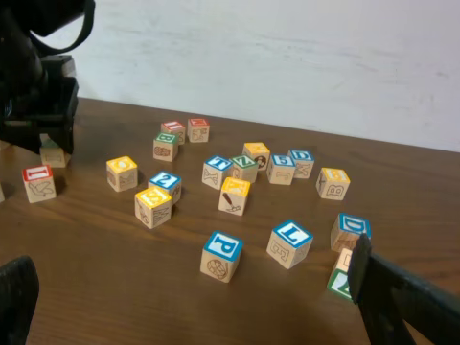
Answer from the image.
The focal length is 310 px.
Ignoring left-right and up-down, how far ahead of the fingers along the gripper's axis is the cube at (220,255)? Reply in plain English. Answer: Projected onto the approach axis, the distance from the fingertips to the cube at (220,255) comes to 15.1 centimetres.
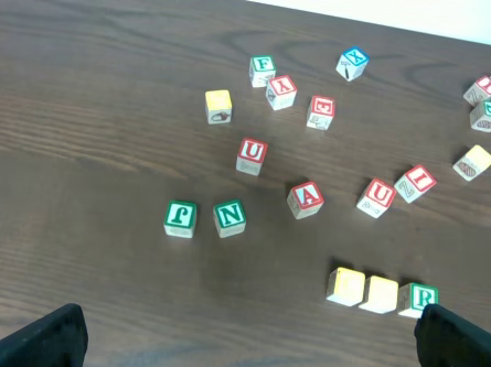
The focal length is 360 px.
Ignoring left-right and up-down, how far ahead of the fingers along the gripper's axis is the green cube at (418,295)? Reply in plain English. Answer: Projected onto the approach axis, the distance from the fingertips to the green cube at (418,295) comes to 21.9 centimetres.
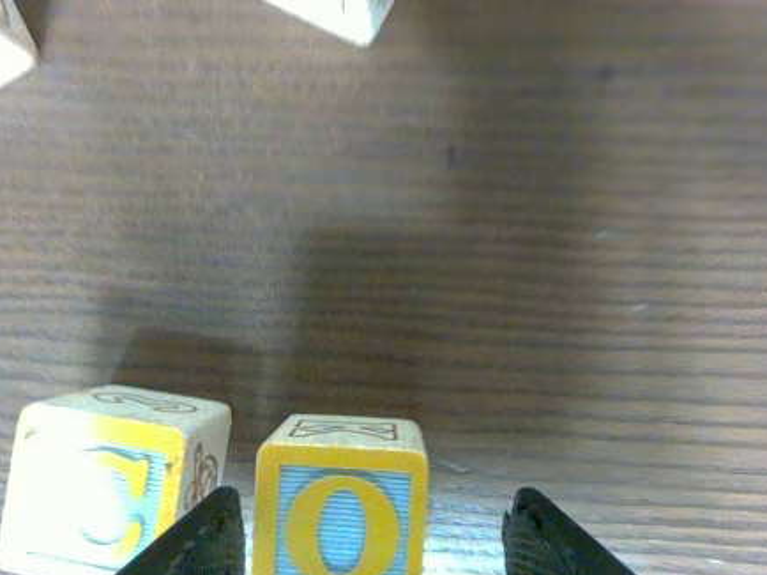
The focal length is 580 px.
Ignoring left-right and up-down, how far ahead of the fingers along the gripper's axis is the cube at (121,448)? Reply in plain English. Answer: Projected onto the approach axis, the distance from the fingertips to the cube at (121,448) comes to 0.8 centimetres.
